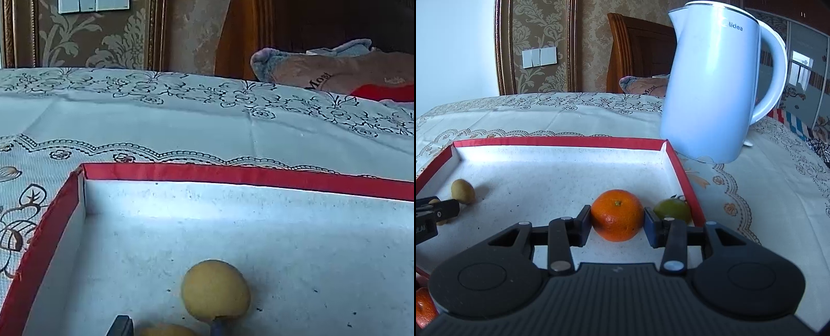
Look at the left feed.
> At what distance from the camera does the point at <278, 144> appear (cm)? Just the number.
37.4
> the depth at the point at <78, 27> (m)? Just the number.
0.848
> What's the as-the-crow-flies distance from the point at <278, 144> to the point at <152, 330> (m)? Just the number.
0.264
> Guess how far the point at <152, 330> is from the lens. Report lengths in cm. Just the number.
13.7
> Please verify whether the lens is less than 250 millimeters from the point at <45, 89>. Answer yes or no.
no
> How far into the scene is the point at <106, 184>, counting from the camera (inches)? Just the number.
9.1
